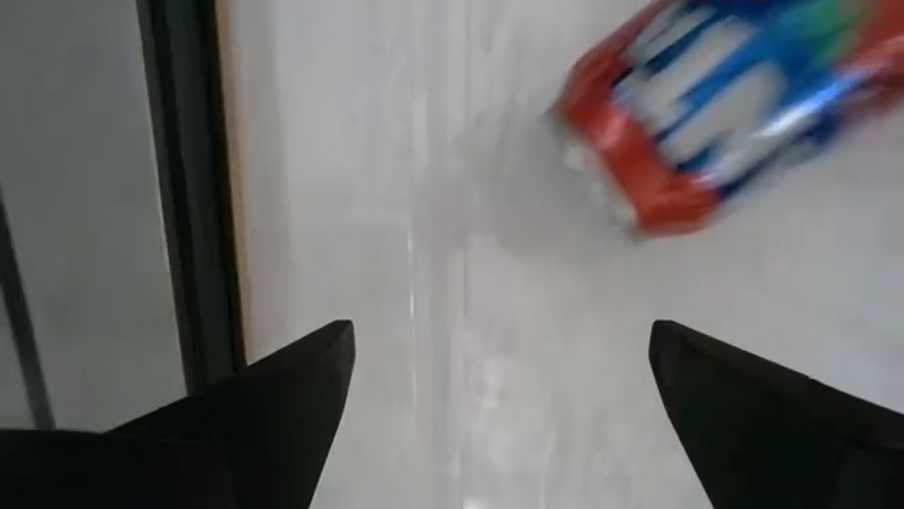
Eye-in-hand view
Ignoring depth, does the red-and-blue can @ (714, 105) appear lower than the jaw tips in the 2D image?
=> no
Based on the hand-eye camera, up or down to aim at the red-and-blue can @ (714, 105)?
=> up
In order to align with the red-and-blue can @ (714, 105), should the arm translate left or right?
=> right
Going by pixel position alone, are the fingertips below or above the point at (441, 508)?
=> above
